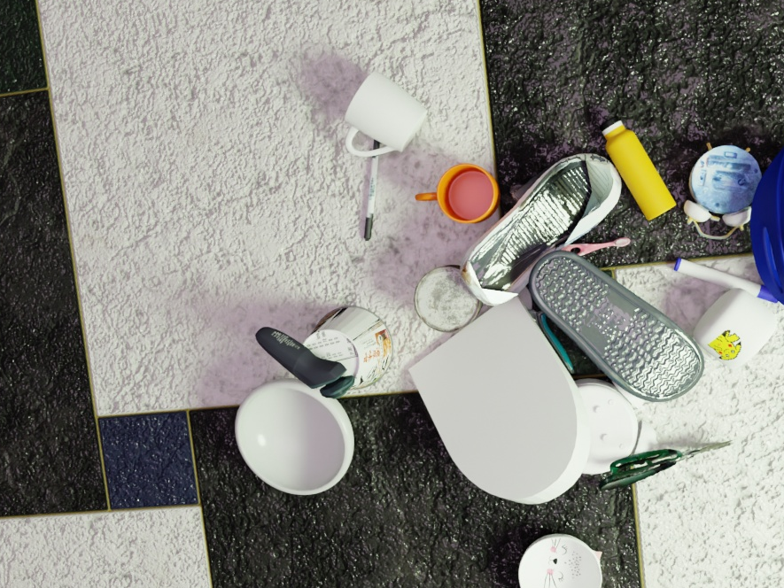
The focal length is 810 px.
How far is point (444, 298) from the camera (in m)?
1.089
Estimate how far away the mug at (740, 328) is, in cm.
107.8
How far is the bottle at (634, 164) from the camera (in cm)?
109.3
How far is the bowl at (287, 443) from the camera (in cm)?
116.7
